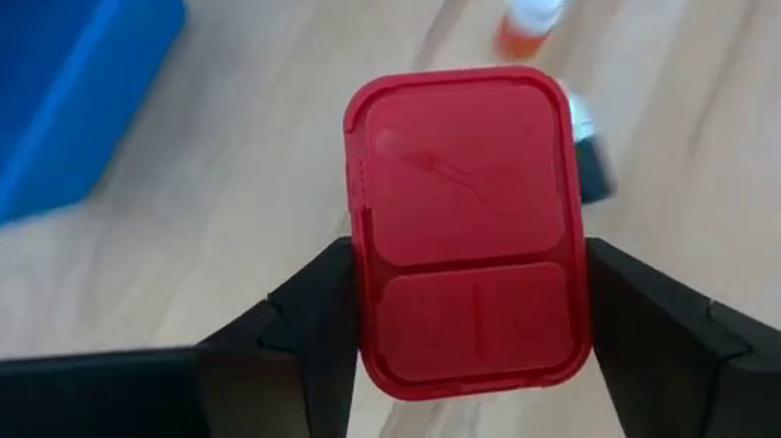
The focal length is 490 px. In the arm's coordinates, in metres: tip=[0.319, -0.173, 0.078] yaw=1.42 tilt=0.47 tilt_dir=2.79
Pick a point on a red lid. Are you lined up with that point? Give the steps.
Red lid: at (461, 197)
Going straight down, the gripper lands at: (473, 256)
Gap right in the picture ≈ -0.005 m
Gap up in the picture ≈ 0.012 m
Picture right, in the arm's axes = (cos(yaw), sin(yaw)) = (cos(1.42), sin(1.42)) = (0.150, 0.989)
Picture up, in the arm's axes = (-sin(yaw), cos(yaw)) = (-0.989, 0.150)
Move = gap right · picture right + gap up · picture up = -0.005 · (0.150, 0.989) + 0.012 · (-0.989, 0.150) = (-0.013, -0.003) m
New position = tip + move = (0.319, -0.173) + (-0.013, -0.003) = (0.306, -0.176) m
Distance to move = √((-0.013)² + (-0.003)²) = 0.013 m
Lined up (within 0.02 m)? 0.013 < 0.02, so yes
